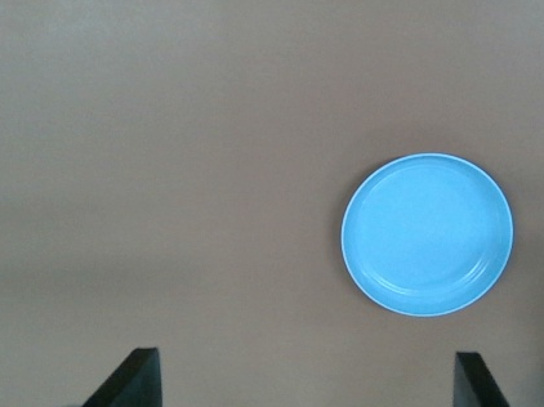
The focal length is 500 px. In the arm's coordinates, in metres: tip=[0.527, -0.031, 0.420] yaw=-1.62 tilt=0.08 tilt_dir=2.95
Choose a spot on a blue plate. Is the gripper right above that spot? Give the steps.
Blue plate: at (428, 222)
Going straight down, the gripper lands at: (335, 162)
Error right in the picture ≈ 0.109 m
Error up in the picture ≈ -0.073 m
Picture right, in the arm's axes = (cos(yaw), sin(yaw)) = (cos(-1.62), sin(-1.62)) = (-0.049, -0.999)
Picture up, in the arm's axes = (-sin(yaw), cos(yaw)) = (0.999, -0.049)
Move = error right × picture right + error up × picture up = 0.109 × (-0.049, -0.999) + (-0.073) × (0.999, -0.049) = (-0.078, -0.105) m
Target = tip + move = (0.527, -0.031) + (-0.078, -0.105) = (0.449, -0.136) m
Length of the move = √((-0.078)² + (-0.105)²) = 0.131 m
Lined up (within 0.02 m)? 0.131 ≥ 0.02, so no
